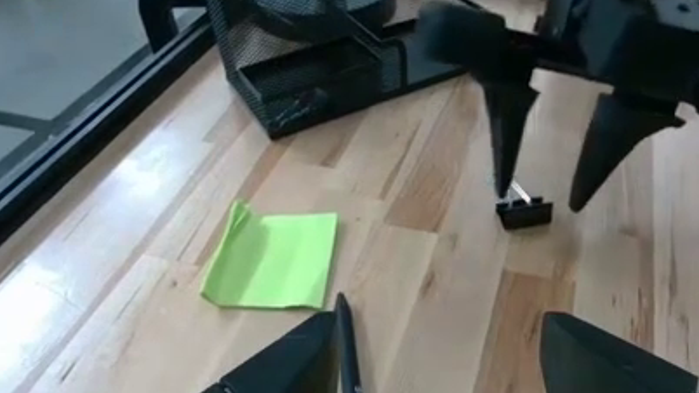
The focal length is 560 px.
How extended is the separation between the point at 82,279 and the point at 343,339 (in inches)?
6.88

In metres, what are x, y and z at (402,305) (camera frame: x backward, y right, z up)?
(-0.324, 0.031, -0.064)

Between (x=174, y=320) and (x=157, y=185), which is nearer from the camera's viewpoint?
(x=174, y=320)

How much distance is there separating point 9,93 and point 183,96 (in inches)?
88.48

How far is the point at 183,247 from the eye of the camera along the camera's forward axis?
1.234 ft

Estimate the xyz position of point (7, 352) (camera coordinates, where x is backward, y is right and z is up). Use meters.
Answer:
(-0.326, -0.191, -0.088)

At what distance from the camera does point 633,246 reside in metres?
0.34

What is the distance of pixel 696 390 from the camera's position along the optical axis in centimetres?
6.7

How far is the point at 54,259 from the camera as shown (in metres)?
0.38

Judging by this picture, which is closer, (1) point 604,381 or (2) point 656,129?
(1) point 604,381

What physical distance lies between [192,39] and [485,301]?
396 millimetres

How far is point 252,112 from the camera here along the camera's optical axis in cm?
47.7

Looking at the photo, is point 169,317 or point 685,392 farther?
point 169,317

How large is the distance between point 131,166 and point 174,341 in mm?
178

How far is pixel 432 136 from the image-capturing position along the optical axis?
0.44 metres

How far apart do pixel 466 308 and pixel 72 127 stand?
13.23 inches

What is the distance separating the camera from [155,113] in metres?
0.50

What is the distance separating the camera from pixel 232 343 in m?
0.32

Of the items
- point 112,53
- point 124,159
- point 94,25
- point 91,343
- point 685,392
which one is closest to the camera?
point 685,392

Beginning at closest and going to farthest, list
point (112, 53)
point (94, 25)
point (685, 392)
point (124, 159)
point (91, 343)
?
point (685, 392)
point (91, 343)
point (124, 159)
point (112, 53)
point (94, 25)

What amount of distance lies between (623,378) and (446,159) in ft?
1.17

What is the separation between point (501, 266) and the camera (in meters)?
0.34

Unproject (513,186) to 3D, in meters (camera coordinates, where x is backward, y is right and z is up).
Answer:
(-0.387, 0.115, 0.007)
